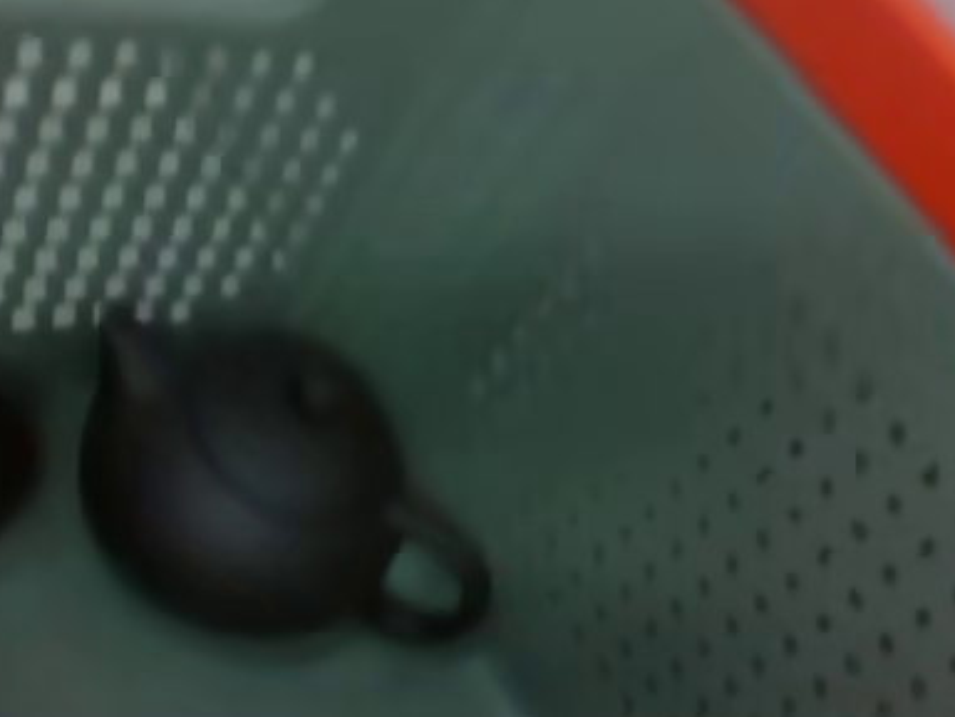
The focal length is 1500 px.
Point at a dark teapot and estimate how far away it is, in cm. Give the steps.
Location: (241, 467)
Endpoints: (273, 631), (308, 340)
Span in pixels = sqrt((308 - 273)^2 + (631 - 340)^2) = 293 px
True span: about 6.8 cm
Distance = focal length * true span / span in pixels = 1500 * 6.8 / 293 = 34.8 cm
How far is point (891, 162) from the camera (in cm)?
28.1
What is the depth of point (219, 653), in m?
0.355
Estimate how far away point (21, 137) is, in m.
0.303
